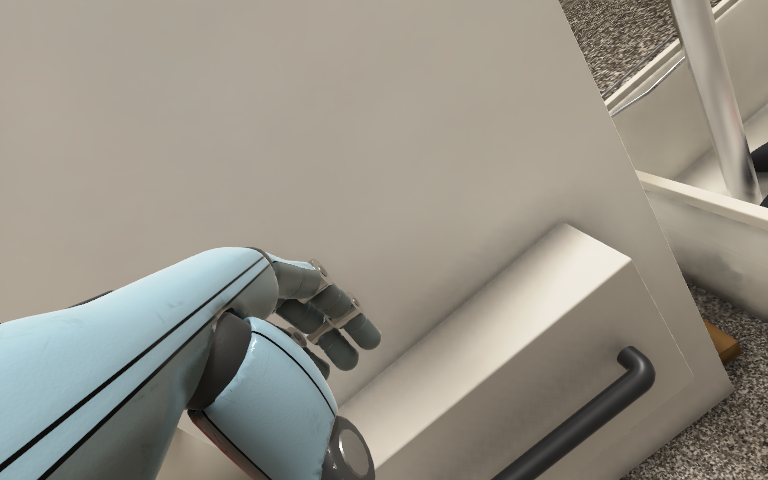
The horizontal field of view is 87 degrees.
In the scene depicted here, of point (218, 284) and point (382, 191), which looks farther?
point (382, 191)

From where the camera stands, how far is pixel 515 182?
29.8 cm

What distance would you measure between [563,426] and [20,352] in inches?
11.56

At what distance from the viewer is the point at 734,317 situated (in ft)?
1.771

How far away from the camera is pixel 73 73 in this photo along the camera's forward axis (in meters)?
0.207

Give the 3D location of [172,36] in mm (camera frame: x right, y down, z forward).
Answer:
(-111, -107, 212)

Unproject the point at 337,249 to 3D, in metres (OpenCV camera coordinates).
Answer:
(-0.033, 0.007, 0.283)

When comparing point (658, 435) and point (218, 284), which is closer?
point (218, 284)

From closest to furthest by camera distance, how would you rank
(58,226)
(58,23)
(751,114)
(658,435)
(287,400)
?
(287,400) → (58,23) → (58,226) → (658,435) → (751,114)

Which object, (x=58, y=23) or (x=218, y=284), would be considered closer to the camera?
(x=218, y=284)

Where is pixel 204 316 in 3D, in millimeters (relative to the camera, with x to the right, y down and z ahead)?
(-42, 18, 94)

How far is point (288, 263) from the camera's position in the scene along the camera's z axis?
0.179 meters

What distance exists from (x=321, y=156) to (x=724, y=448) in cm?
55.5

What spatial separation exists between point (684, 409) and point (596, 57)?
3.720 feet

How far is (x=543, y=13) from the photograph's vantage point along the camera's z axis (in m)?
0.255

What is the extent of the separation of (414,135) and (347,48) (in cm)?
6.7

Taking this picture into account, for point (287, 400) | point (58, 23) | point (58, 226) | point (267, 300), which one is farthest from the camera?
point (58, 226)

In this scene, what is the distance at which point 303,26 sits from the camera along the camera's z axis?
0.225 meters

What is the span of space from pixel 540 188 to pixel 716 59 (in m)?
0.385

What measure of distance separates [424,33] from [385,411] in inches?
10.36

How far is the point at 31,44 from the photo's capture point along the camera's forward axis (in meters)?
0.199

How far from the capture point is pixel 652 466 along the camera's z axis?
1.604 ft

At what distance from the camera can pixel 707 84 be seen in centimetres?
51.1
